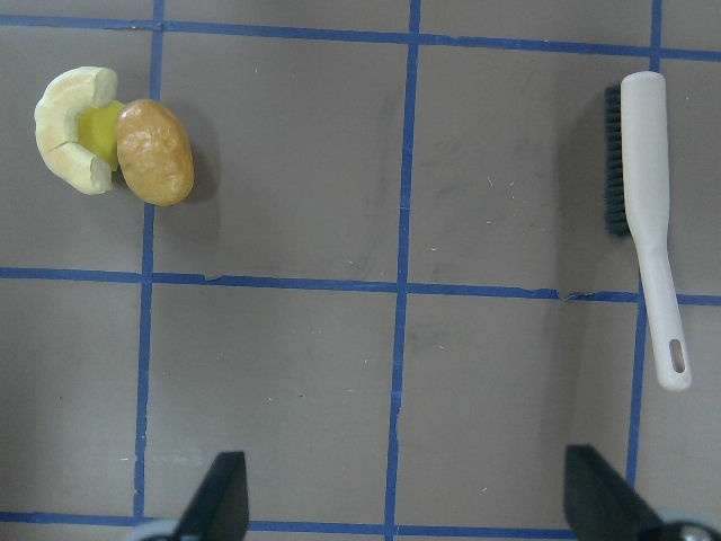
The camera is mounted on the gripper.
The gripper should point straight at the wedge @ 70,142. How far must it move in each in-plane direction? left 264 mm and up 138 mm
How far into the scene is the wedge @ 70,142, counting from the camera? 444 mm
